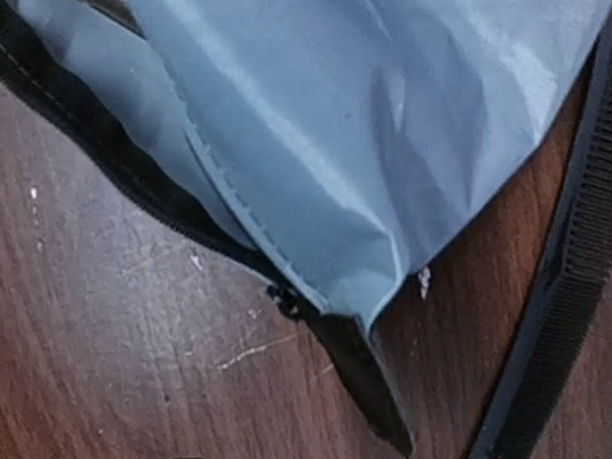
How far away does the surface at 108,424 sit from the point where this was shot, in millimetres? approximately 163 mm
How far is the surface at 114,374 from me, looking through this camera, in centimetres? approximately 15.9 cm
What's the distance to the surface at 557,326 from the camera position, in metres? approximately 0.143 m
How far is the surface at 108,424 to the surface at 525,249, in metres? approximately 0.142 m
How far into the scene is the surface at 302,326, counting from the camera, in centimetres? approximately 15.0 cm
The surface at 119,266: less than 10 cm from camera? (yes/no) no
